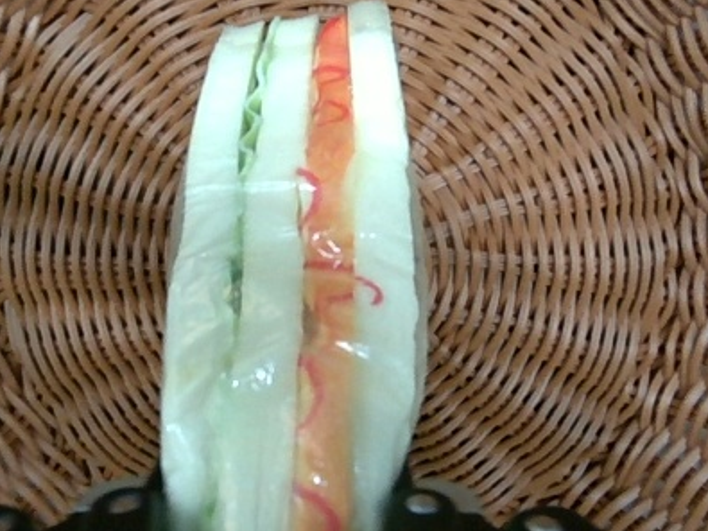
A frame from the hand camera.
Q1. What's the distance to the sandwich @ [291, 343] from the camera position? Use m.
A1. 0.132 metres

Q2. Is pixel [325, 88] nearer the camera than pixel [604, 284], or is it the reverse?
A2. pixel [325, 88]

Q3. How far is pixel [230, 427] from where the picture was taken? Use m.
A3. 0.128 metres

Q4. depth from camera for pixel [524, 386]
Use m.
A4. 0.221 metres

Q5. What depth would a depth sensor at the camera report for pixel [6, 103]? Use m.
A5. 0.211 metres

